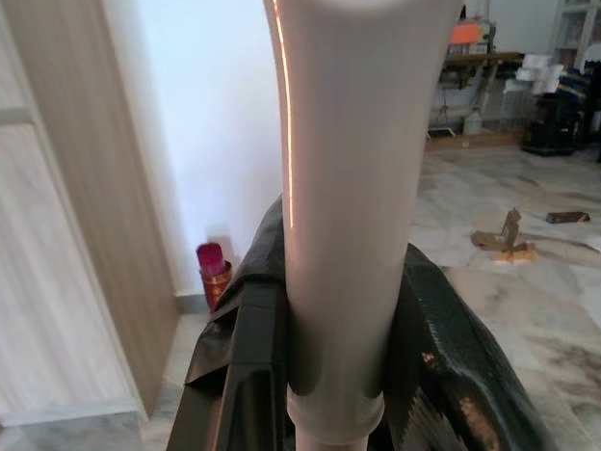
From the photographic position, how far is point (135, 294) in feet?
3.346

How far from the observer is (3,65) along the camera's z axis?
25.02 inches

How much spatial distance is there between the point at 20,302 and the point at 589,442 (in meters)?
1.336

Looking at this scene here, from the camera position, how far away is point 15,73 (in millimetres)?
648

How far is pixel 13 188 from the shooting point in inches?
28.59

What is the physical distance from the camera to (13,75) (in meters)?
0.646

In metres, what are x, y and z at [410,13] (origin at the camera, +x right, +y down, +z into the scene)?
(0.018, -0.035, 0.063)

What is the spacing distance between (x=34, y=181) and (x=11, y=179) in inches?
1.53

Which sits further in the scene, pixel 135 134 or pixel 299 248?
pixel 135 134

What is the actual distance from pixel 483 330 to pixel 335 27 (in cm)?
5.5

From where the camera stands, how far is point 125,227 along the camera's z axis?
1.007 m

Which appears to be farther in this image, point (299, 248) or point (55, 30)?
point (55, 30)

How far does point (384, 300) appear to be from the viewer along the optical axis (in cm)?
6.7

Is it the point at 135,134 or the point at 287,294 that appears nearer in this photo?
the point at 287,294

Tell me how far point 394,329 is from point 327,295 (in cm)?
1.6

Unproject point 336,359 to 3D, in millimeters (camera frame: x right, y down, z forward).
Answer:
(7, 25, 72)

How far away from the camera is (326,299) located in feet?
0.214

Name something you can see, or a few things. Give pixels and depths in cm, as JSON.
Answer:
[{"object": "broom handle", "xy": [343, 209], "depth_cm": 5.9}]
